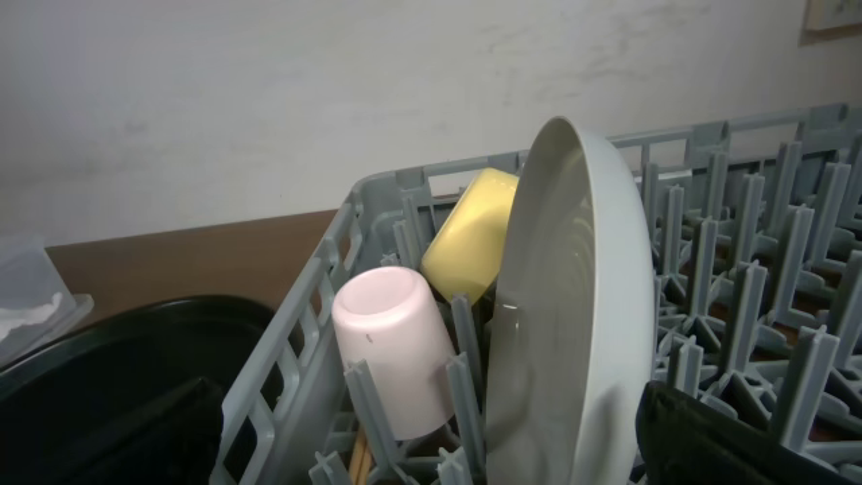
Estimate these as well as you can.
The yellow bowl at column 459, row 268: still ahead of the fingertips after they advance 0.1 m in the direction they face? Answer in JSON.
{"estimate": true}
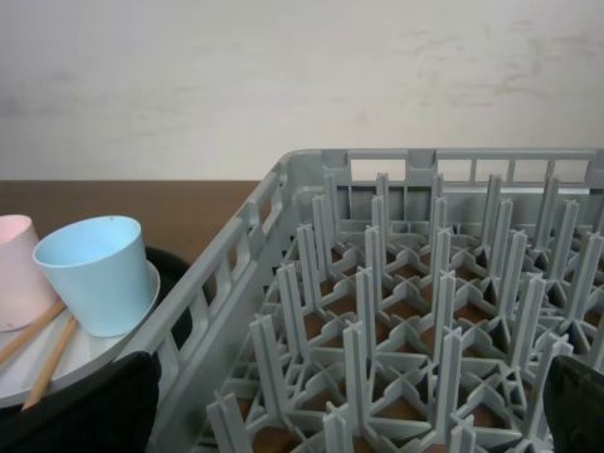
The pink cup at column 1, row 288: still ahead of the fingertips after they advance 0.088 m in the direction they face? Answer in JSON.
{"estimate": true}
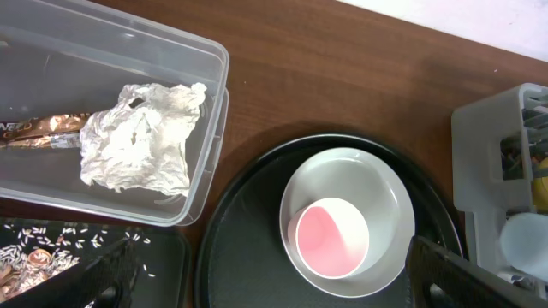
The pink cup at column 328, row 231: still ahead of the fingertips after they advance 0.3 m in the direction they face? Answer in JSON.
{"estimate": false}
